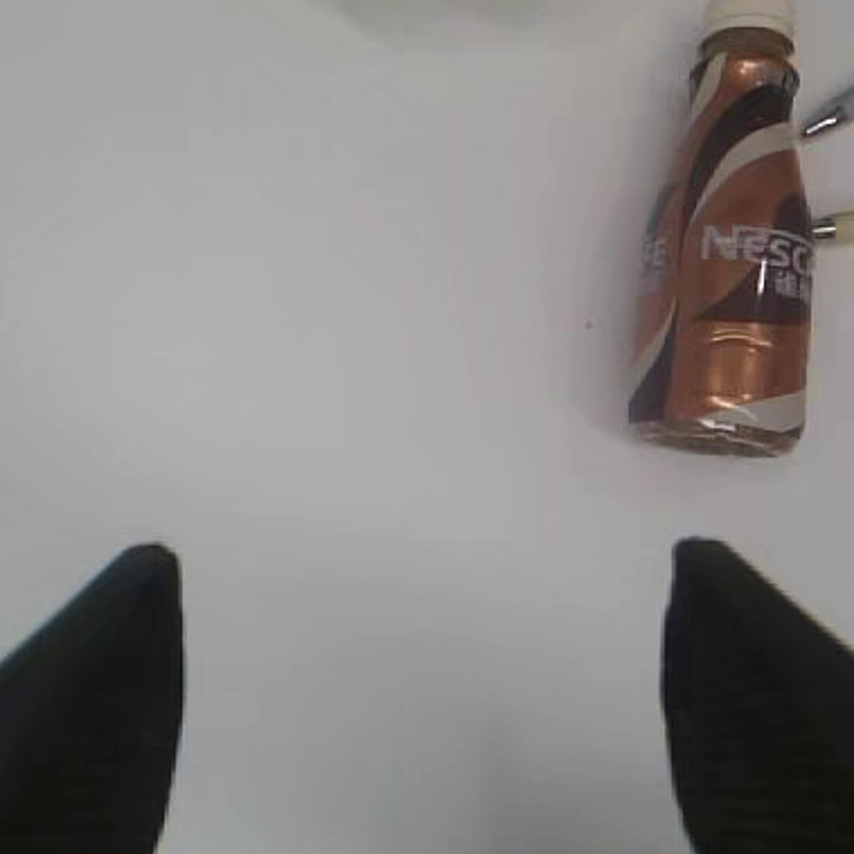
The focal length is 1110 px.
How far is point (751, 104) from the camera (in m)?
0.381
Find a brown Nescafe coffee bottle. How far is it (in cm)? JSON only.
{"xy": [722, 361], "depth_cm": 35.3}
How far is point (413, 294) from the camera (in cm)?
41.3
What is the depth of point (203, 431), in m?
0.403
